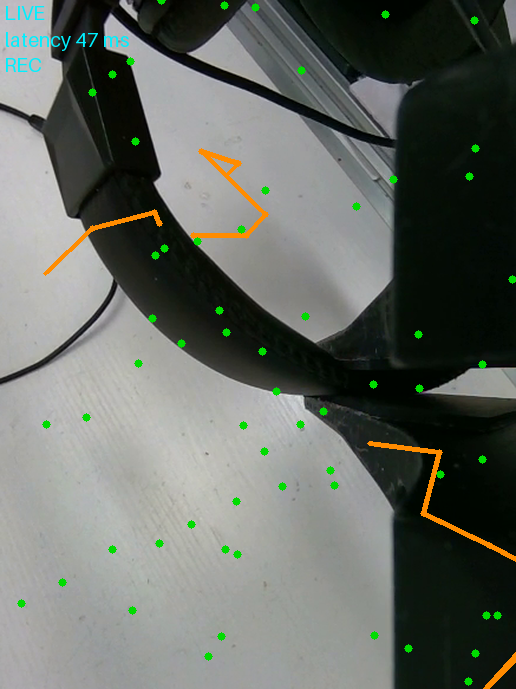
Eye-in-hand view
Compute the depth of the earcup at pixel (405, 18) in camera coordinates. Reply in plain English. The earcup at pixel (405, 18) has a depth from the camera of 15.1 cm.
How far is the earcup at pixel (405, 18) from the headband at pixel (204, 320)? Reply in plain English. The direct distance between the earcup at pixel (405, 18) and the headband at pixel (204, 320) works out to 12.9 cm.
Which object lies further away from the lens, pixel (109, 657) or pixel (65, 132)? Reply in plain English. Of the two, pixel (109, 657) and pixel (65, 132), the farther is pixel (109, 657).
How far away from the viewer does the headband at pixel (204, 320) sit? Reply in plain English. Seen from the camera, the headband at pixel (204, 320) lies at a depth of 9.8 cm.
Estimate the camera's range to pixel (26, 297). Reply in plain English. Relative to the camera, pixel (26, 297) sits at a depth of 30.3 cm.
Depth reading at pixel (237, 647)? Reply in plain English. The distance from the camera to pixel (237, 647) is 24.2 cm.
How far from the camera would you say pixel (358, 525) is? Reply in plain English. Pixel (358, 525) appears at a camera distance of 26.5 cm.
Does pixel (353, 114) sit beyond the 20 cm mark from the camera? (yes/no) Yes.
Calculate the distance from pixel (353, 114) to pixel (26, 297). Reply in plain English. The Euclidean distance from pixel (353, 114) to pixel (26, 297) measures 27.5 cm.
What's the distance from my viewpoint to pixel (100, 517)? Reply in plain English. Measured from the camera, pixel (100, 517) is 26.1 cm away.
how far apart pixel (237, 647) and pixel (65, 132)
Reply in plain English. A straight line from pixel (237, 647) to pixel (65, 132) would be 25.5 cm long.
